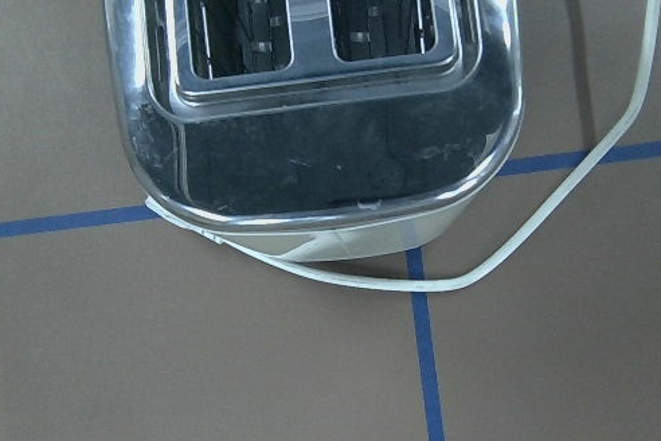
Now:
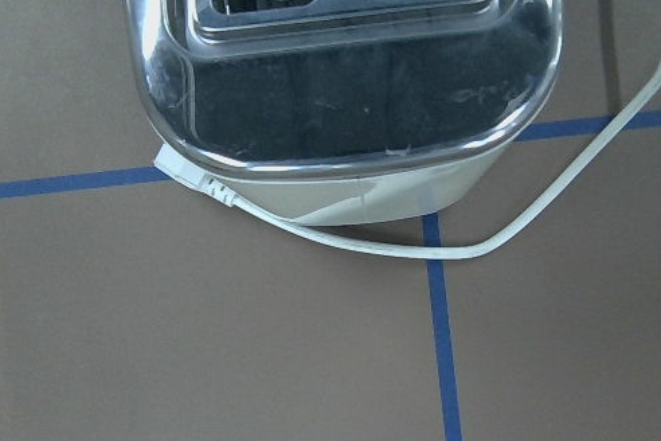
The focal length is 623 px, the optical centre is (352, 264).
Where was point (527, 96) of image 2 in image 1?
[492, 148]
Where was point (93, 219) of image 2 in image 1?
[87, 257]
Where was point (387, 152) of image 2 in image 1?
[359, 206]
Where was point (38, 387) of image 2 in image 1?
[34, 421]
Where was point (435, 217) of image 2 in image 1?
[419, 251]
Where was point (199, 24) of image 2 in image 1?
[181, 88]
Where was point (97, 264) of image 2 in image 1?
[91, 300]
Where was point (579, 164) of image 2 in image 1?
[556, 198]
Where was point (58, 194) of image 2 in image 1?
[53, 233]
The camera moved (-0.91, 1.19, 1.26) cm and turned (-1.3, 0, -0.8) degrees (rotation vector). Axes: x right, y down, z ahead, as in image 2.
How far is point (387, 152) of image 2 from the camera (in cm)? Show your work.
In image 1: (359, 206)
Lens distortion: small
Without the rotation = (359, 206) rotated by (1.3, 0, 0.8) degrees = (360, 192)
Disparity in y = 192 - 152 = 40 px
Pixels from centre = 192 - 264 = -72 px
Depth = (focal length · move down - pixels from centre · move ahead) / disparity = (623 · 1.19 - (-72) · 1.26) / 40 = (741.37 - (-90.72)) / 40 = 832.09 / 40 = 20.8 cm
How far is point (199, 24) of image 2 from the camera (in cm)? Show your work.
In image 1: (181, 88)
Lens distortion: small
Without the rotation = (181, 88) rotated by (1.3, 0, 0.8) degrees = (182, 70)
Disparity in y = 70 - 24 = 46 px
Pixels from centre = 70 - 264 = -194 px
Depth = (focal length · move down - pixels from centre · move ahead) / disparity = (623 · 1.19 - (-194) · 1.26) / 46 = (741.37 - (-244.44)) / 46 = 985.81 / 46 = 21.4 cm
